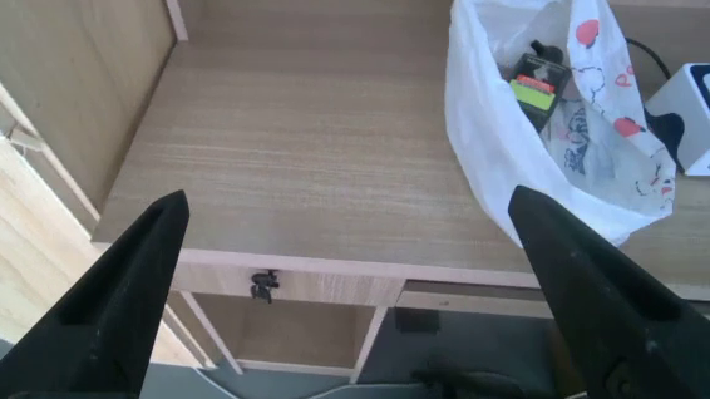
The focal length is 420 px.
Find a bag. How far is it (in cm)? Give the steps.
Location: (593, 161)
Edge pixels: (445, 116), (644, 116)
Apparent size = 644 - 445 = 199 px
Physical size: about 21.9 cm
Distance = focal length * physical size / apparent size = 420 * 21.9 / 199 = 46.2 cm
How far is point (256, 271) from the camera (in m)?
0.444
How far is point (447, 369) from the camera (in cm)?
105.1
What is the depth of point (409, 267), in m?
0.397
